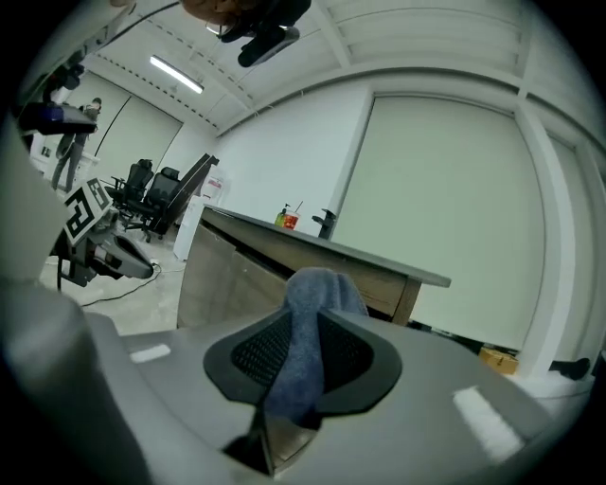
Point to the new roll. no new roll visible
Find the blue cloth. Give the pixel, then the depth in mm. 308,323, 80 mm
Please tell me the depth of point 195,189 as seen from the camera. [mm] 2130 mm
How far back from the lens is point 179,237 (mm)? 1459 mm
